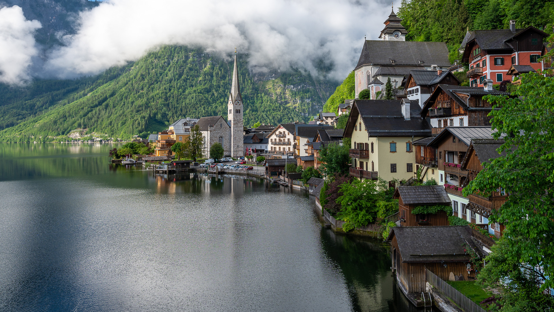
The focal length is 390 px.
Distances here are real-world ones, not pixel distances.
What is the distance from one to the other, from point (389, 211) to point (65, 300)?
2515cm

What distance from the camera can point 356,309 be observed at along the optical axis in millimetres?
21547

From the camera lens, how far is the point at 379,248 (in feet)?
102

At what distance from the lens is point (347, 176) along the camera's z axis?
46344 millimetres

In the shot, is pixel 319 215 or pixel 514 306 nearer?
pixel 514 306

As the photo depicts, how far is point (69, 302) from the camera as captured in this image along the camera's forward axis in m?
22.9

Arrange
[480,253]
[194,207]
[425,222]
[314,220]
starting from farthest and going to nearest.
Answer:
[194,207] → [314,220] → [425,222] → [480,253]

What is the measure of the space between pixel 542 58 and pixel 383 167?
25106mm

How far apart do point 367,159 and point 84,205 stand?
37.7 meters

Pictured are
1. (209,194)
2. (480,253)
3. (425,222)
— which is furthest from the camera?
(209,194)

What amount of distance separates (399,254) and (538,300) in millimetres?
10185

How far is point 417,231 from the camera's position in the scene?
931 inches

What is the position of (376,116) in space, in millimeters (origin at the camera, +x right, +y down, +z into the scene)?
(10414, -4114, 41188)

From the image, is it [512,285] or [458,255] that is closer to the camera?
[512,285]

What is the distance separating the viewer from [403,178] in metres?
40.1

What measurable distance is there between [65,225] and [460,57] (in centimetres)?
6938

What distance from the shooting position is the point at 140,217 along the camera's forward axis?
45719 millimetres

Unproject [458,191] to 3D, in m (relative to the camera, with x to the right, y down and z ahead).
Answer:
(12.95, 2.52, 28.06)

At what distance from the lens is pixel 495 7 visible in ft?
221

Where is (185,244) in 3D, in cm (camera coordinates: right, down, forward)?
(-791, 769, 3416)

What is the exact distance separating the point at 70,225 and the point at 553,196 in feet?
140

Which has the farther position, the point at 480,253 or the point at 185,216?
the point at 185,216

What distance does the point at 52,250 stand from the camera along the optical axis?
32.9 m
